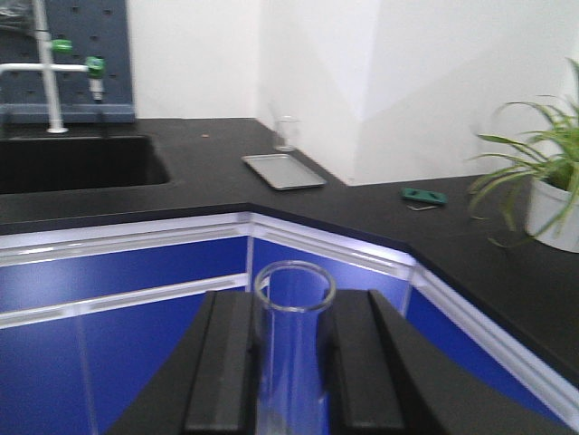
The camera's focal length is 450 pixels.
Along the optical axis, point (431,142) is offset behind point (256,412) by 1.14 m.
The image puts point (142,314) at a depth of 1.06 m.
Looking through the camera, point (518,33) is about 1.21 m away.
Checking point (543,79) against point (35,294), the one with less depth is point (35,294).
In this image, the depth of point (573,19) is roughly 1.27 m.
